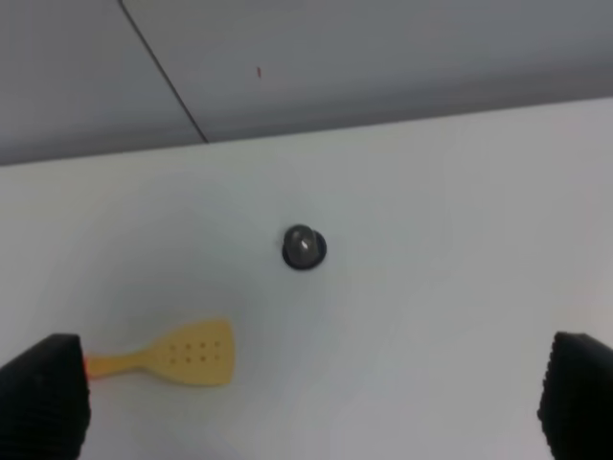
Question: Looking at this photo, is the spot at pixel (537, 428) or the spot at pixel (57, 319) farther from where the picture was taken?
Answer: The spot at pixel (57, 319).

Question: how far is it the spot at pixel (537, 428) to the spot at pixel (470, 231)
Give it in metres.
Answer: Roughly 0.143 m.

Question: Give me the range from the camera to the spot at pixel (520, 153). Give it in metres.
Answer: Roughly 0.457 m.

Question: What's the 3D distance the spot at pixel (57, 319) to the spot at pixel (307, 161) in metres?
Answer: Roughly 0.234 m.

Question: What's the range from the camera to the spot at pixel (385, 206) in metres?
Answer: Roughly 0.458 m.

